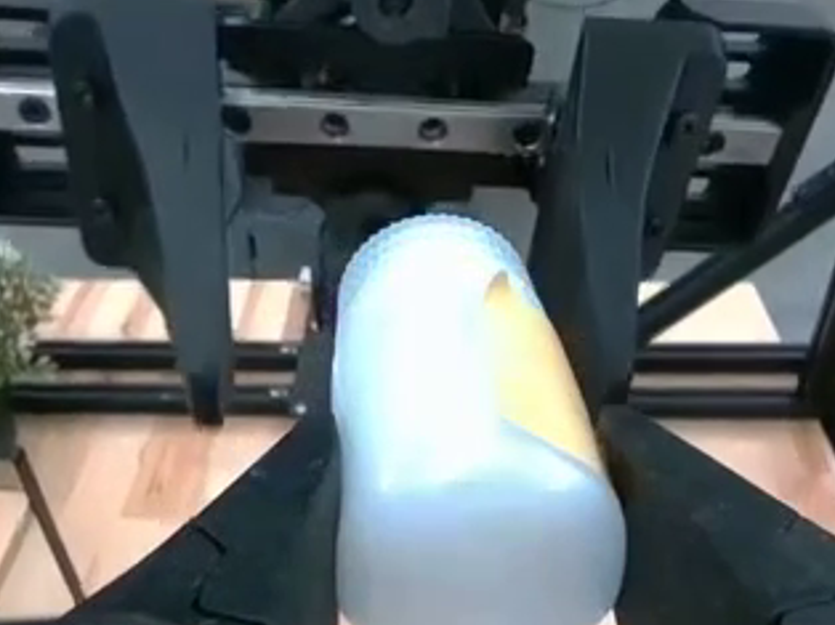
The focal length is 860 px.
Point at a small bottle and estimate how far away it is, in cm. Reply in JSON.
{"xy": [482, 533], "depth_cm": 8.5}
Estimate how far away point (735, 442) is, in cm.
68.2
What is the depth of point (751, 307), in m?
0.816
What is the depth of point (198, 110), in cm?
14.1
